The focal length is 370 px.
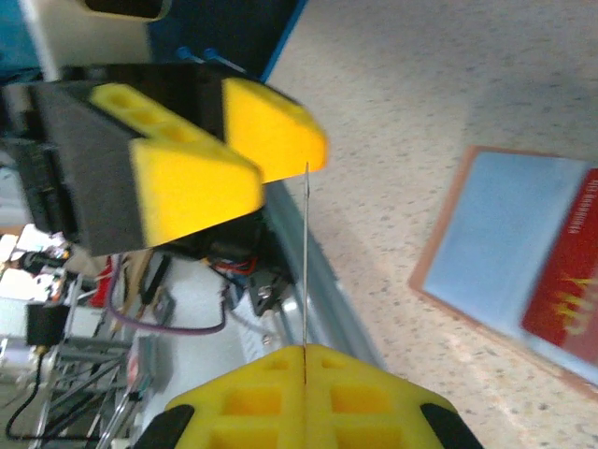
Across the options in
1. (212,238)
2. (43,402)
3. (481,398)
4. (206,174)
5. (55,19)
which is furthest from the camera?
(43,402)

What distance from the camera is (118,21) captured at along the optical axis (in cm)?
15.4

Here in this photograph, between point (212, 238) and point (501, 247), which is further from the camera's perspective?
point (212, 238)

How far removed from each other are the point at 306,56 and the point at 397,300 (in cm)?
37.6

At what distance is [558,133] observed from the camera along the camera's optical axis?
0.202m

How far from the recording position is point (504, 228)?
0.673ft

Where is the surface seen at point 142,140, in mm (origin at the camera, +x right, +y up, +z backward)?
(-44, 25, -102)

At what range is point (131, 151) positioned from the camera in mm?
102

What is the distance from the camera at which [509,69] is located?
9.31 inches

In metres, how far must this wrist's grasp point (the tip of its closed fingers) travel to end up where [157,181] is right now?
0.066

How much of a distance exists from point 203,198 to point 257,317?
32.7cm

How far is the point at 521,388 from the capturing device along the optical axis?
0.603 feet

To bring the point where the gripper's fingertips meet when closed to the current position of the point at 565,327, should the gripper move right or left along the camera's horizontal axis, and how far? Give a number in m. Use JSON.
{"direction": "right", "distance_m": 0.122}

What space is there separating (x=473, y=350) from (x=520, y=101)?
154mm

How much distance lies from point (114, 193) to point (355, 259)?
229 mm

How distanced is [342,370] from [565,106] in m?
0.212

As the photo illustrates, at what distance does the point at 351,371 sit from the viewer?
2.93 inches

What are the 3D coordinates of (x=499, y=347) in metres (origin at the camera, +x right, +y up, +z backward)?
(0.109, -0.065, -0.198)

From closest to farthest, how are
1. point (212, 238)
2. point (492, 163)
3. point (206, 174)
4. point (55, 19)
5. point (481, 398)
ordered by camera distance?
point (206, 174), point (55, 19), point (481, 398), point (492, 163), point (212, 238)

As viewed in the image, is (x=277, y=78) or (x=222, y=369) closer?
(x=222, y=369)

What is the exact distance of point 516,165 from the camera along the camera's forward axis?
0.209 m

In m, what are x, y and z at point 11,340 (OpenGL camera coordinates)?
(-2.453, -0.949, -3.075)

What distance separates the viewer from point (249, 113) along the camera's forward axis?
0.576 feet

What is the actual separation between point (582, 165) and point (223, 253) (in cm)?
33.3

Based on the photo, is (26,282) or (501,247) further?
(26,282)

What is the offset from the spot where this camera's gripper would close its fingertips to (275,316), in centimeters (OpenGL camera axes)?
(-2.8, -6.0, -30.0)

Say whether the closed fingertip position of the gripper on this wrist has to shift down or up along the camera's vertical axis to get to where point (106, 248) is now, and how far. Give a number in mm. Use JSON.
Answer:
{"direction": "up", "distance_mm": 28}
